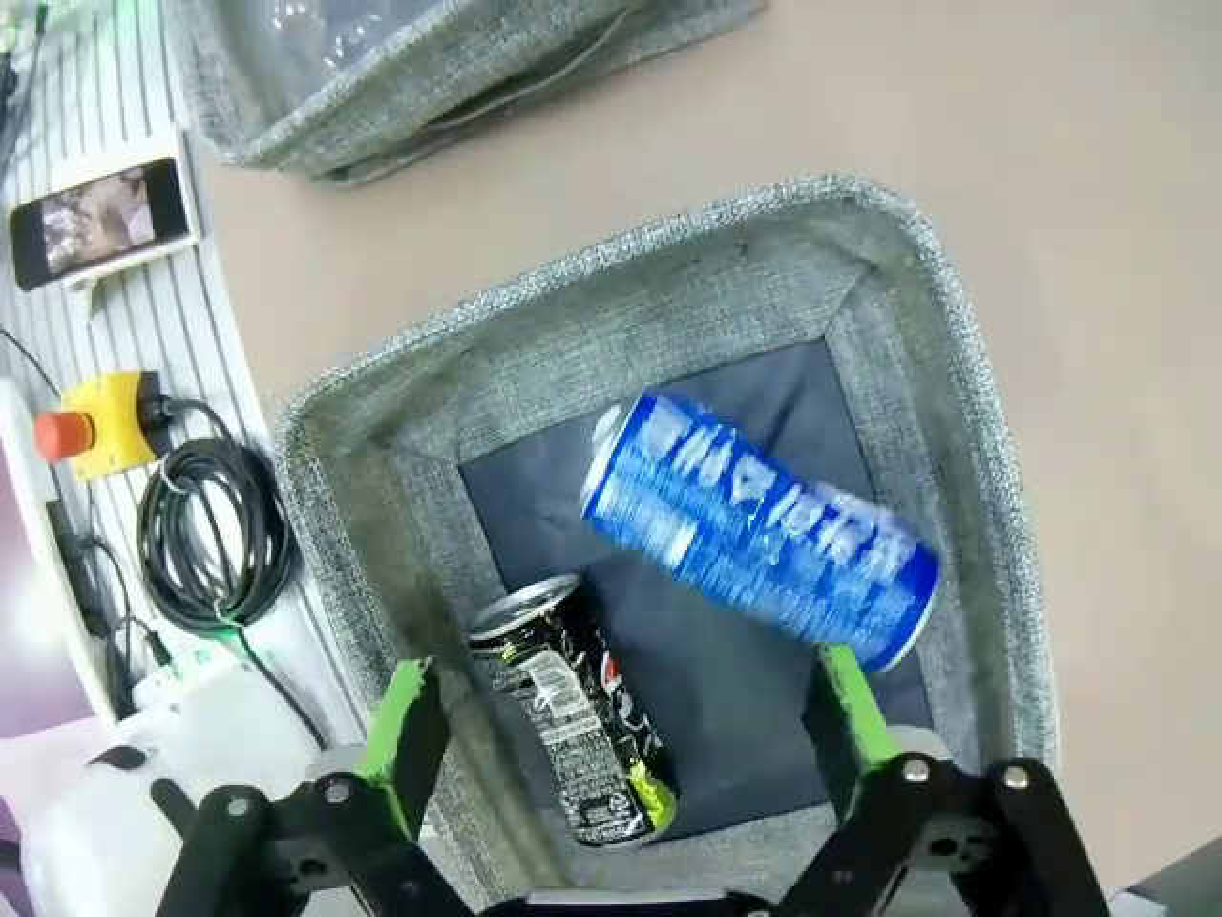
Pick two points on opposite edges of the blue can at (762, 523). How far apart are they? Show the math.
Actual size ≈ 5.1 cm
Edges: (718, 602), (791, 472)
Apparent size = √((791 - 718)² + (602 - 472)²) = 149 px
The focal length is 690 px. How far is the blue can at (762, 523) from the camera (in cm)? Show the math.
Depth = focal length · actual size / apparent size = 690 · 5.1 / 149 = 23.6 cm
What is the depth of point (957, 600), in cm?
25.3
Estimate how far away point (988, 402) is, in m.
0.18
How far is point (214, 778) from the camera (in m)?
0.37
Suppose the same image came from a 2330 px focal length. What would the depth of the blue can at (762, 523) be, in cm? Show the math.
Depth = focal length · actual size / apparent size = 2330 · 5.1 / 149 = 79.8 cm
